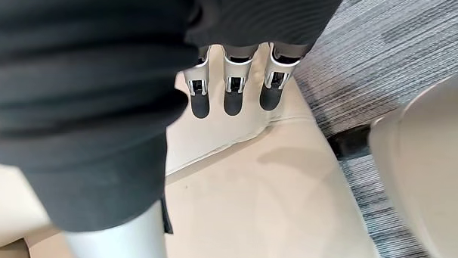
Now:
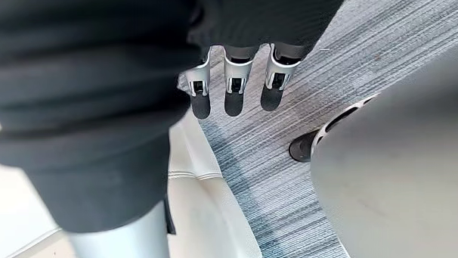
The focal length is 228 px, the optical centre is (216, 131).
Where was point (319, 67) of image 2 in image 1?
[437, 19]
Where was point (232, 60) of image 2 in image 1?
on the gripper
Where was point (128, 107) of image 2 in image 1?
on the gripper
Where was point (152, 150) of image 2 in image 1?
on the gripper
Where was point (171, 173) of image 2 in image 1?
[292, 118]
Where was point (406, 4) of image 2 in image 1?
out of view
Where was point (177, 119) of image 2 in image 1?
on the gripper
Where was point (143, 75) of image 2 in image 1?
on the gripper
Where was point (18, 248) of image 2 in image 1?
hidden
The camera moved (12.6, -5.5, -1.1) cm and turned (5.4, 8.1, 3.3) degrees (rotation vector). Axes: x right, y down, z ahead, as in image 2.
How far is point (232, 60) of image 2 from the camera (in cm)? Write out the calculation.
Match in image 1: it moves with the camera, so can't triangulate
Depth: about 14.8 cm
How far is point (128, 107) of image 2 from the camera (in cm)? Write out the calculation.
Match in image 1: it moves with the camera, so can't triangulate
Depth: about 5.4 cm
